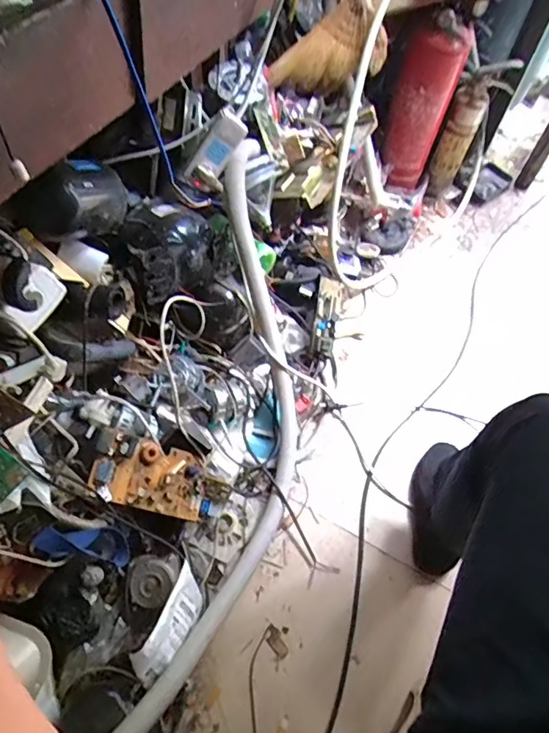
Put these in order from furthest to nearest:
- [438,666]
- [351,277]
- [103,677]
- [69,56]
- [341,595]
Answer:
[351,277] > [341,595] > [103,677] > [69,56] > [438,666]

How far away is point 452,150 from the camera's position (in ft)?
4.30

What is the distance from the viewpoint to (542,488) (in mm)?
513

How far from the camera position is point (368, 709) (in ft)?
2.58

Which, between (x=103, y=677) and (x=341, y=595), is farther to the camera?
(x=341, y=595)

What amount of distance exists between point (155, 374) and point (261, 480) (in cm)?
29.2

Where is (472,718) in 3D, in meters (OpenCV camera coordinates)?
(0.173, 0.308, 0.426)

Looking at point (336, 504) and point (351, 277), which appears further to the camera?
point (351, 277)

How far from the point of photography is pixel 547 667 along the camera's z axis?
0.45 meters

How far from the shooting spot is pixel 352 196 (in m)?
1.19

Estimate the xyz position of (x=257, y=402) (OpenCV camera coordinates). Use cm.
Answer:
(-3.5, 7.3, 99.6)

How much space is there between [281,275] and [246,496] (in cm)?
48.5

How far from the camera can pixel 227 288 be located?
3.161ft

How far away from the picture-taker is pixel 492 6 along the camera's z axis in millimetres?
1129

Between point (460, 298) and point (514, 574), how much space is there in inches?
40.96

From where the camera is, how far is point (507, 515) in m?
0.52

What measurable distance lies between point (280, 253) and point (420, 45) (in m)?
0.53

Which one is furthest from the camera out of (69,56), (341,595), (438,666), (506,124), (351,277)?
(506,124)

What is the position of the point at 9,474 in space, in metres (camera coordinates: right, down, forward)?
(-0.305, 0.125, 0.561)

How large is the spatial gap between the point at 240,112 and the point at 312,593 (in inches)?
33.44

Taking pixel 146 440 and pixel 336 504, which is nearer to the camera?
pixel 146 440

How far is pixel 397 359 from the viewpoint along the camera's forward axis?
47.36 inches

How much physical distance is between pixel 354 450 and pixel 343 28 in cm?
87.1
